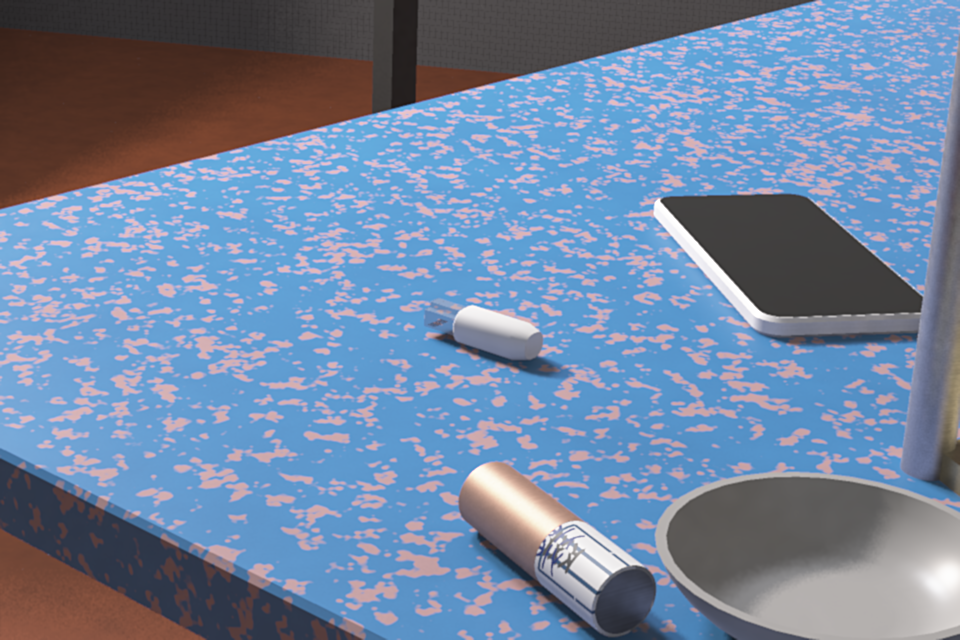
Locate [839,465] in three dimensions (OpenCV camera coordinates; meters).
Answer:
(0.116, 0.047, 0.590)

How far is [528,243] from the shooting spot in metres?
0.783

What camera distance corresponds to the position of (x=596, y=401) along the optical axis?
0.630 metres

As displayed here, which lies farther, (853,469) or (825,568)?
(853,469)

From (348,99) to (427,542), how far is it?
131.21 inches

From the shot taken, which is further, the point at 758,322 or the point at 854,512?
the point at 758,322

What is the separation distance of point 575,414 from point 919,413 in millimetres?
115

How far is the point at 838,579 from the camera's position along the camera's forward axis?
51.1 centimetres

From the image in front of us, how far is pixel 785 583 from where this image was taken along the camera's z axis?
0.508 m

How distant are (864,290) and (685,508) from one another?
9.37 inches

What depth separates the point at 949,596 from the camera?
1.630ft

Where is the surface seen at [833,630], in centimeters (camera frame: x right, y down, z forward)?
(9.4, 8.3, 48.5)

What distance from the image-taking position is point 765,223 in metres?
0.795

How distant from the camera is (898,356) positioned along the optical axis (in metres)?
0.679

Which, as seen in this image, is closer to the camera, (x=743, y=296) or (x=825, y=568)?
(x=825, y=568)

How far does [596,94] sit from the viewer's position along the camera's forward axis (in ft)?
3.375

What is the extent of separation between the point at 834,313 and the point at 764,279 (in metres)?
0.041

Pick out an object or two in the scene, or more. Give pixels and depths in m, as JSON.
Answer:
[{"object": "battery", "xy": [558, 549], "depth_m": 0.493}]
